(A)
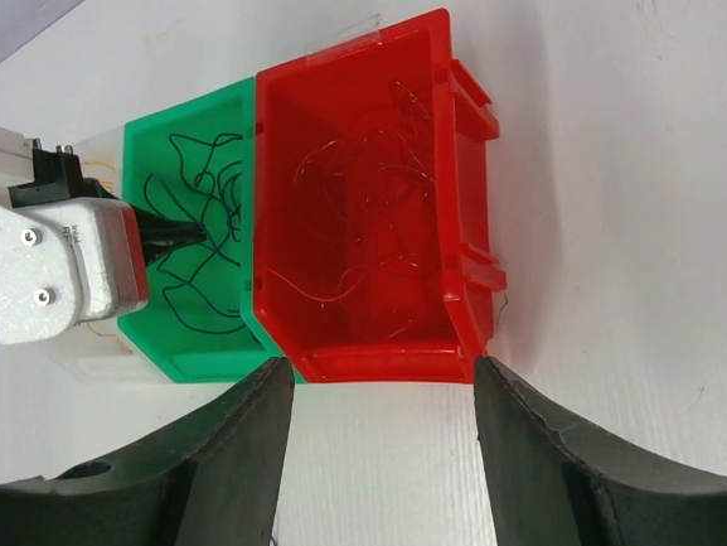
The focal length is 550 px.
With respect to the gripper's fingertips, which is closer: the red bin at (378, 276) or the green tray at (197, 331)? red bin
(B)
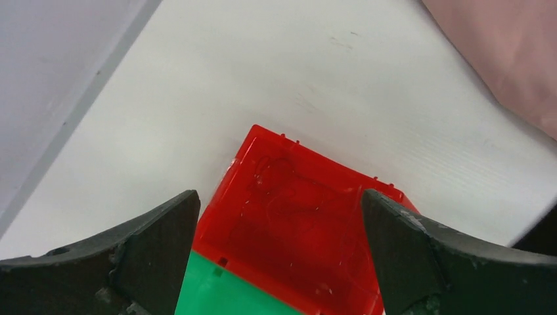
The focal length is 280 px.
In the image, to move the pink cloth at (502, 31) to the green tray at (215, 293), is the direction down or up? down
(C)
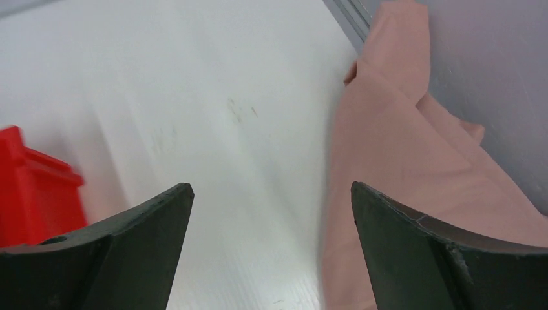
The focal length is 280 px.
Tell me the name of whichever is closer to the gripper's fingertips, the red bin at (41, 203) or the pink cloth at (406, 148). pink cloth
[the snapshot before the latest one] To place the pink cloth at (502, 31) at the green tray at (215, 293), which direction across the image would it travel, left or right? left
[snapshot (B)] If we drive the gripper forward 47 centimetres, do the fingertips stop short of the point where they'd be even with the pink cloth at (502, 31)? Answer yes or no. no
